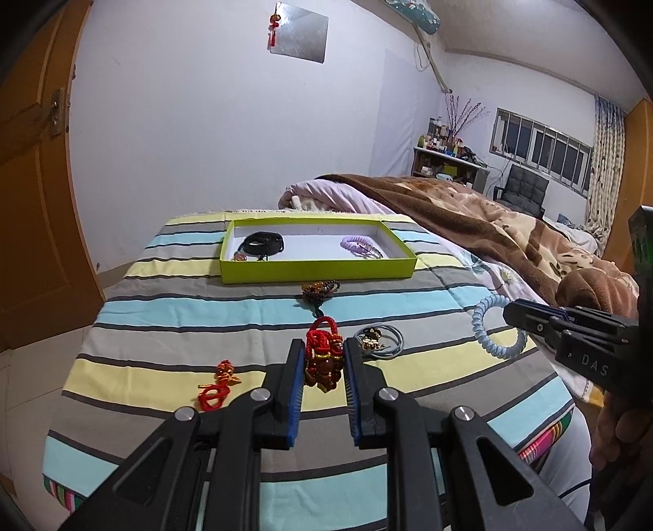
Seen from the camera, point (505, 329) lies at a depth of 28cm.
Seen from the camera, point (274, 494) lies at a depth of 12cm.
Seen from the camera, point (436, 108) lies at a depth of 208cm.
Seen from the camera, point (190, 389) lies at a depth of 18cm.
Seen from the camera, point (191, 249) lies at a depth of 38cm.
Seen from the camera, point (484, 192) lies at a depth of 206cm.
